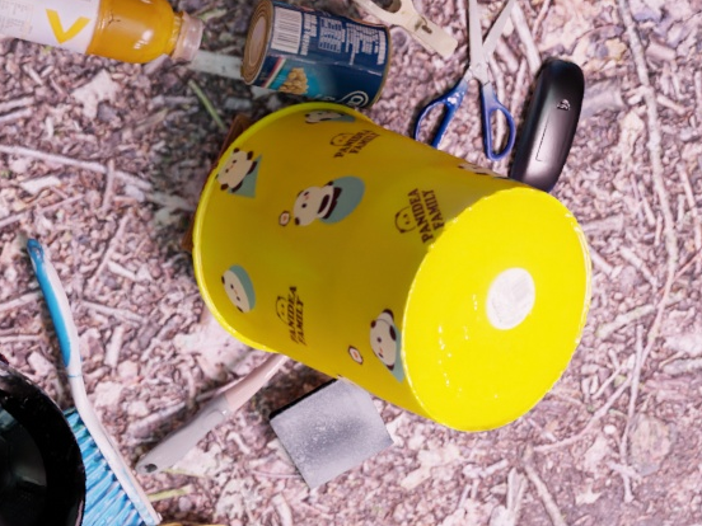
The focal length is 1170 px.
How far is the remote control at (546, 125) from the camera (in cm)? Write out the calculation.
Edge pixels: (567, 60), (530, 186)
Physical size across the view ≈ 12.3 cm
Apparent size = sqrt((567 - 530)^2 + (186 - 60)^2) = 131 px
Distance = focal length * physical size / apparent size = 1170 * 12.3 / 131 = 109.9 cm
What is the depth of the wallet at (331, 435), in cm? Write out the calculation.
Edge pixels: (283, 447), (372, 397)
Physical size across the view ≈ 9.9 cm
Apparent size = sqrt((372 - 283)^2 + (447 - 397)^2) = 102 px
Distance = focal length * physical size / apparent size = 1170 * 9.9 / 102 = 113.6 cm
